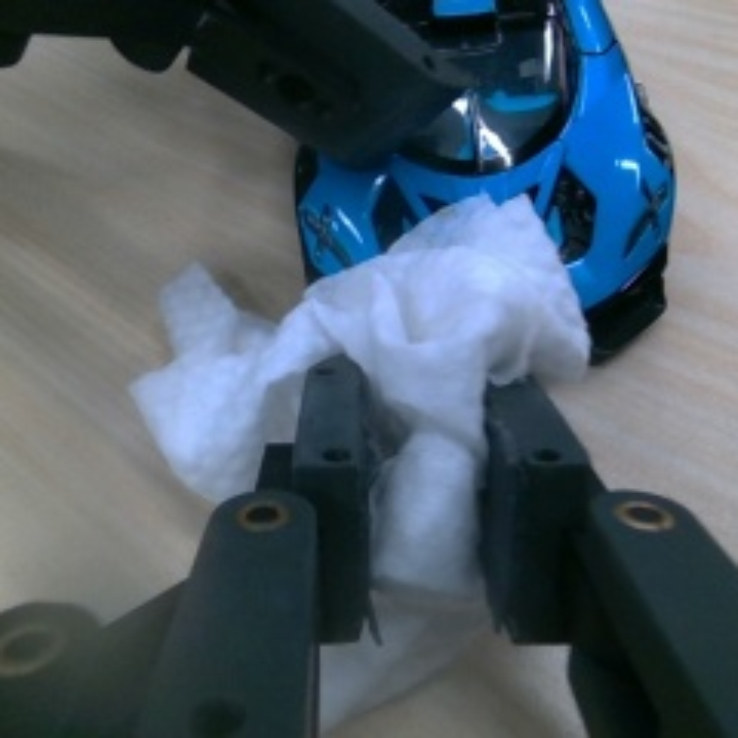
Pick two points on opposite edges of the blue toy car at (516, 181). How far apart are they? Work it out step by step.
Physical size ≈ 6.6 cm
Opposite edges: (296, 181), (674, 181)
Size in pixels = 674 - 296 = 378 px
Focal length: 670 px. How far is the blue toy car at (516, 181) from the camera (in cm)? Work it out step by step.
Depth = focal length × physical size / size in pixels = 670 × 6.6 / 378 = 11.7 cm
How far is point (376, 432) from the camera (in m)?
0.088
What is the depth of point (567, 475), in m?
0.069
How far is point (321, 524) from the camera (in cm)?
6.9
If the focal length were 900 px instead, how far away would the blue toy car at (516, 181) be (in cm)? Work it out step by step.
Depth = focal length × physical size / size in pixels = 900 × 6.6 / 378 = 15.7 cm
